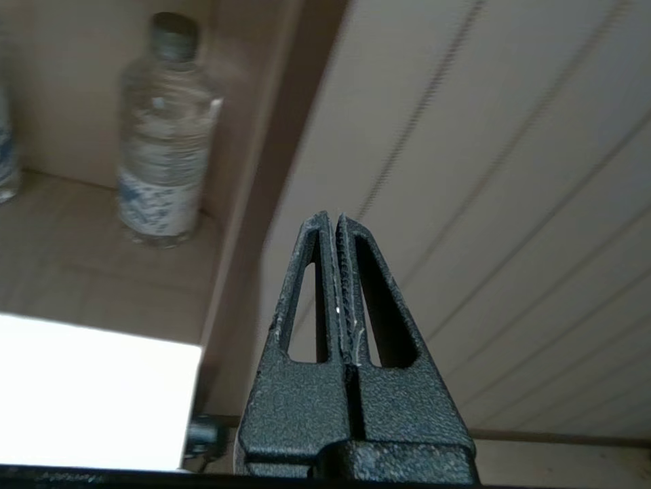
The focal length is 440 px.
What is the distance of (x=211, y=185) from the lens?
0.398 metres

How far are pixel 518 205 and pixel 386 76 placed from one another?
24.5 centimetres

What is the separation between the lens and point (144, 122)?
0.996ft

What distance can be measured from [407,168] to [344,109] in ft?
0.342

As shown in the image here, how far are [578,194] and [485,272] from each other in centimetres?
16.2

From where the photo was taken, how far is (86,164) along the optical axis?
39.4 centimetres

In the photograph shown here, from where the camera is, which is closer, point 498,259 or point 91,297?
point 91,297

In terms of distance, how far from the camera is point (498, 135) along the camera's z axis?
0.459 metres

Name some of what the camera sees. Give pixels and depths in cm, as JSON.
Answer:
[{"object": "panelled wall", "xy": [538, 204], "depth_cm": 53.6}]

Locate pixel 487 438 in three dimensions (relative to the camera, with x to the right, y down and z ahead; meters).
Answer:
(0.456, 0.550, 1.263)

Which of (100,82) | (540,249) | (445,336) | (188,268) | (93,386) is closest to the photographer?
(93,386)

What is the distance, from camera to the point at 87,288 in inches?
13.57

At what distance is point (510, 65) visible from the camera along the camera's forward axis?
40.3 centimetres

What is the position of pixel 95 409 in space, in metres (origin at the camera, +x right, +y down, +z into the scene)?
(-0.156, 0.112, 0.282)

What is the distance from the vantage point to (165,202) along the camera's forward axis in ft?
1.119

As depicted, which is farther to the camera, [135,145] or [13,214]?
[13,214]

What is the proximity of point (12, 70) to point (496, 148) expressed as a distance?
45.2 cm

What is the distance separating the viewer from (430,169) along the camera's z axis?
48.4 centimetres
